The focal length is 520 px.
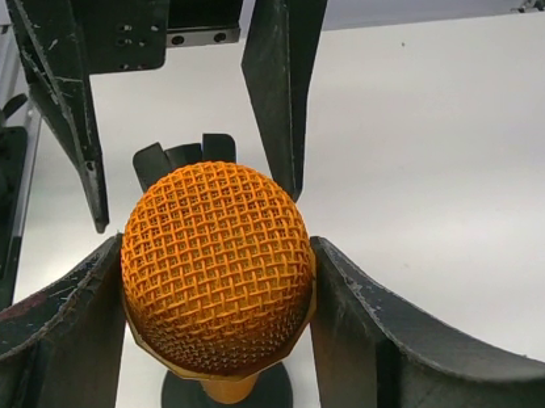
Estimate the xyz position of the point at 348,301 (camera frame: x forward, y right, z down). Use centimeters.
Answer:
(10.1, 1.4, 1.8)

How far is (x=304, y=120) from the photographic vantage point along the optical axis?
0.644 ft

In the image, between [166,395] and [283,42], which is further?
[166,395]

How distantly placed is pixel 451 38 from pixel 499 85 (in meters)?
0.100

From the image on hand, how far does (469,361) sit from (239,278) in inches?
1.77

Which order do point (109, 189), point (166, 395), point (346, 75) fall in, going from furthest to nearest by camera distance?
point (346, 75)
point (109, 189)
point (166, 395)

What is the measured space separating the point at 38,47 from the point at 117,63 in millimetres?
61

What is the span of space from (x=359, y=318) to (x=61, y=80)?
126 mm

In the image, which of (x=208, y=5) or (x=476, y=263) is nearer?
(x=208, y=5)

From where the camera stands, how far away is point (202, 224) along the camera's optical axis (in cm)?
10.4

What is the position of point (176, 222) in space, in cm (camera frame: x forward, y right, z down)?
(10.4, -2.0, 0.4)

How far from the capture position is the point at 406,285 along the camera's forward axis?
502 mm

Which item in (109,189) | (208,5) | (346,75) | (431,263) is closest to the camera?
(208,5)

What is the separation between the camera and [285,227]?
4.18 inches

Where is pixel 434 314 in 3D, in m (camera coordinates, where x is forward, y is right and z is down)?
(0.488, 0.147, 0.101)

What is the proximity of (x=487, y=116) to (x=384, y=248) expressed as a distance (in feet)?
0.767

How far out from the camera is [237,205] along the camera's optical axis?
10.6cm

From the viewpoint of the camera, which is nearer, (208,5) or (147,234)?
(147,234)

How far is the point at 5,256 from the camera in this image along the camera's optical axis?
49.6 cm

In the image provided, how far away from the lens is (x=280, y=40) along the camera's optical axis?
0.622 feet

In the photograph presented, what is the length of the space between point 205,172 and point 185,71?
1.913ft

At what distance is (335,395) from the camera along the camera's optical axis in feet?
0.234

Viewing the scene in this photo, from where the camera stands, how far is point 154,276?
0.112 meters
